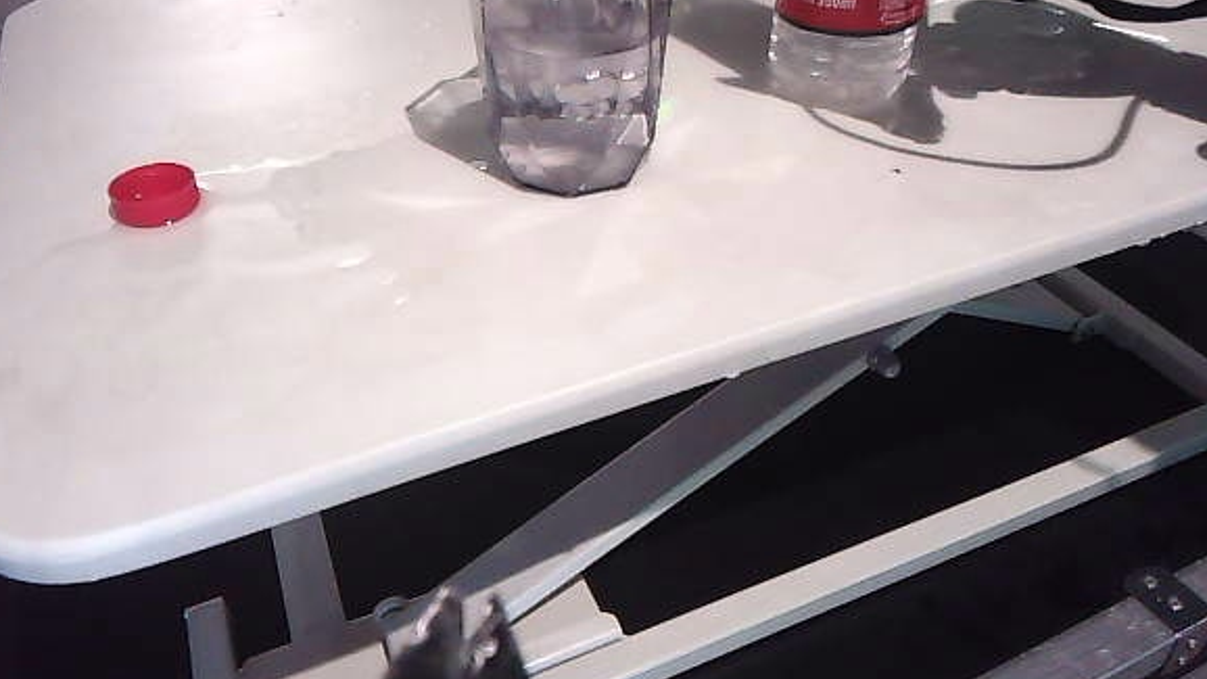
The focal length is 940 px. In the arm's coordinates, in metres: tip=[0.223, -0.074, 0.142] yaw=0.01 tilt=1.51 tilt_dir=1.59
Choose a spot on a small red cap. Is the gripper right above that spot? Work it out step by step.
Small red cap: at (153, 193)
Where the gripper would land: below the picture
Gap right in the picture ≈ -0.164 m
Gap up in the picture ≈ 0.272 m
Picture right, in the arm's axes = (cos(yaw), sin(yaw)) = (cos(0.01), sin(0.01)) = (1.000, 0.010)
Picture up, in the arm's axes = (-sin(yaw), cos(yaw)) = (-0.010, 1.000)
Move = gap right · picture right + gap up · picture up = -0.164 · (1.000, 0.010) + 0.272 · (-0.010, 1.000) = (-0.167, 0.270) m
New position = tip + move = (0.223, -0.074) + (-0.167, 0.270) = (0.056, 0.196) m
Length of the move = √((-0.167)² + 0.270²) = 0.317 m
Lined up (within 0.02 m)? 0.317 ≥ 0.02, so no
